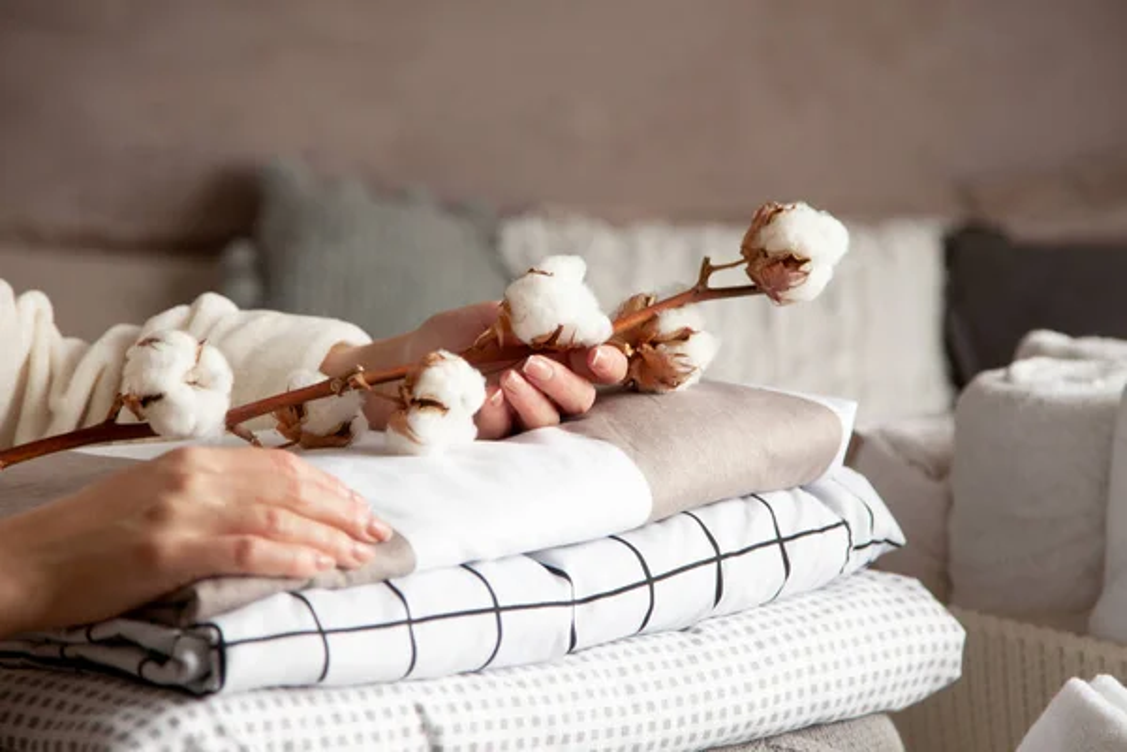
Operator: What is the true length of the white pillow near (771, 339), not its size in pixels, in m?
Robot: 0.5 m.
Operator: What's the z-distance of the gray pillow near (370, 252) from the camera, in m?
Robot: 2.3 m.
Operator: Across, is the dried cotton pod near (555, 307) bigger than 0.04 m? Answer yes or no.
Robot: Yes.
